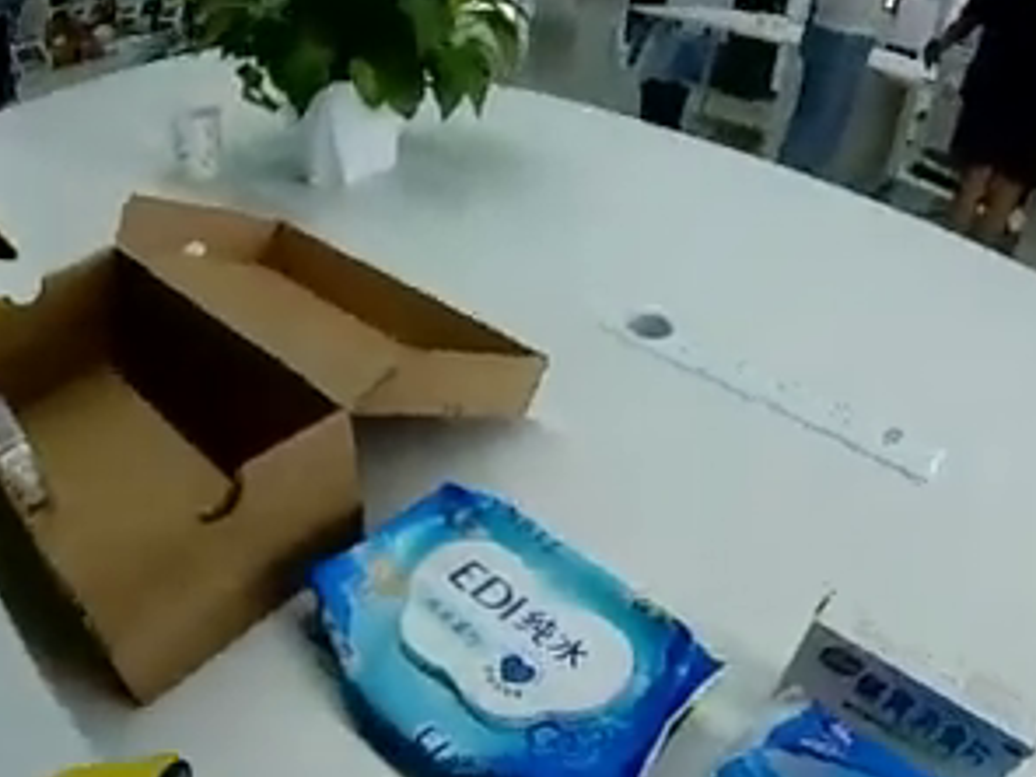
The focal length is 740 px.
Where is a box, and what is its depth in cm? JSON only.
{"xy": [183, 379], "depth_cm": 42.5}
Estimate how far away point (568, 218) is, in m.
0.772
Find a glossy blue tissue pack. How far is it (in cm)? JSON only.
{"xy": [502, 666], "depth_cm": 29.6}
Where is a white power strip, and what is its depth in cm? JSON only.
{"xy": [799, 404], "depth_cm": 54.7}
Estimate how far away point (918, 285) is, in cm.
78.3
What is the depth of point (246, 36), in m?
0.630
